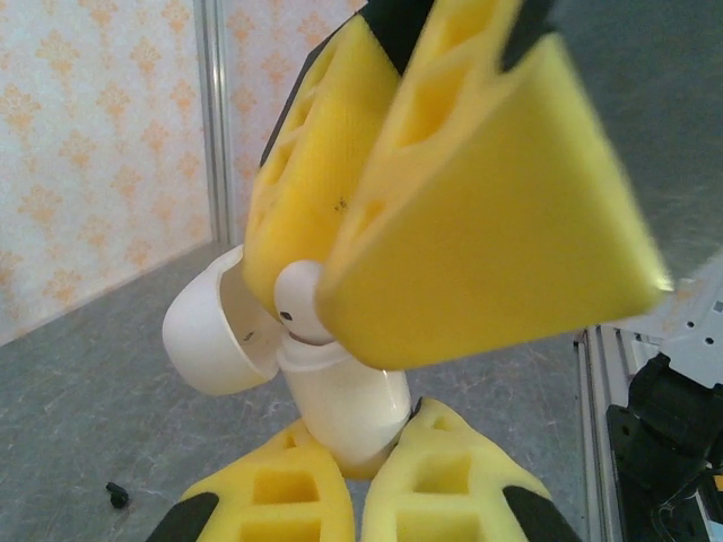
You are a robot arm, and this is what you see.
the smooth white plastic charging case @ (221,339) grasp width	0.7 inches.
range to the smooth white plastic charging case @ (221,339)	2.7 inches.
